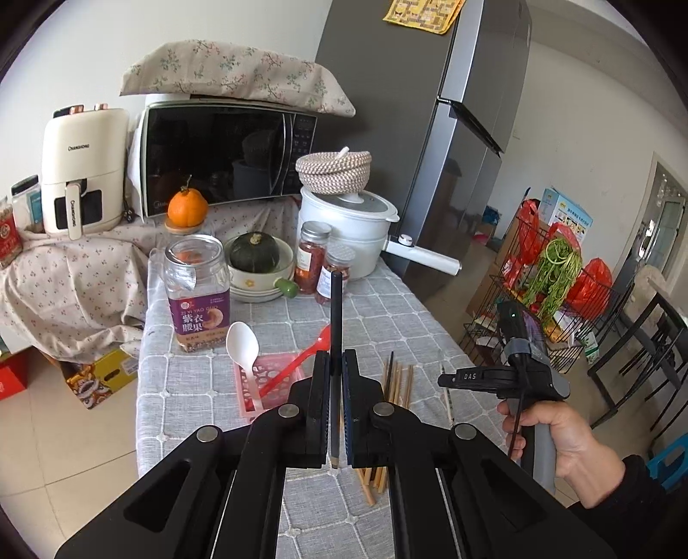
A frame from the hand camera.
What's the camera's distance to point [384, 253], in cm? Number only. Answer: 84.8
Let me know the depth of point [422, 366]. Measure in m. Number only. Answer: 0.466
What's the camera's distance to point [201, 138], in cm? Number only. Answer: 44.8
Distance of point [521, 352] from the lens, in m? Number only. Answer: 0.209
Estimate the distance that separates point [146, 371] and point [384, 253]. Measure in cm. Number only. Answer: 73.8
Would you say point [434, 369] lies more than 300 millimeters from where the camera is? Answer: Yes.
